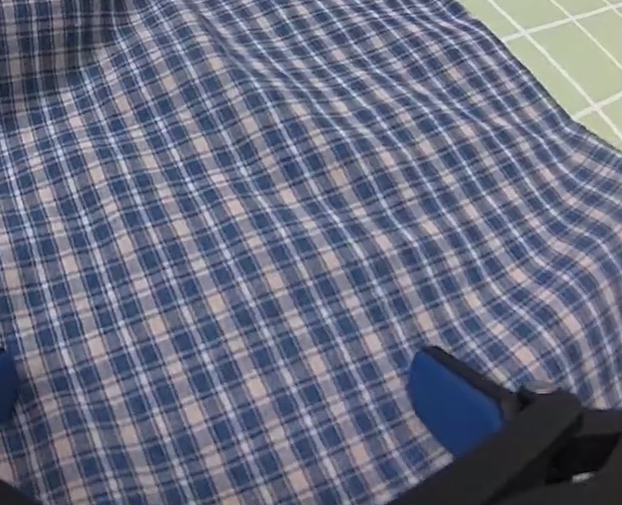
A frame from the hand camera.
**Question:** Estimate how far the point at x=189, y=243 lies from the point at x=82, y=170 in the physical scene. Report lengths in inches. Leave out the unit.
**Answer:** 1.6

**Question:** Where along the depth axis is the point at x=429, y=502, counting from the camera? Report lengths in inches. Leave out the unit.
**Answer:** 2.6

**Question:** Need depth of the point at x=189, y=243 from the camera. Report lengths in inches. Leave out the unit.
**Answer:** 6.4

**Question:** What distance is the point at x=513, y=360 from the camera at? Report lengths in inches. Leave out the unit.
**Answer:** 6.3

